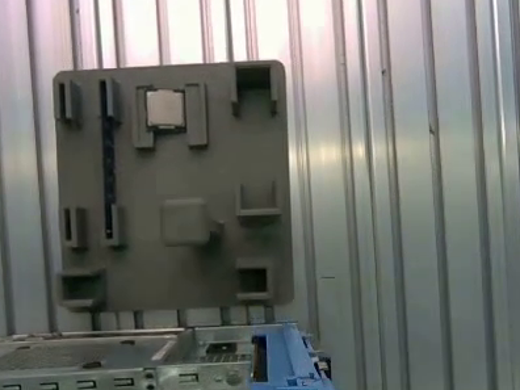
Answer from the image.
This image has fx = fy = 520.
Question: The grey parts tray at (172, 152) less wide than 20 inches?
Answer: yes

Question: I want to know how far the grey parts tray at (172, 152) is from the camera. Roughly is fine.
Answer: 18 inches

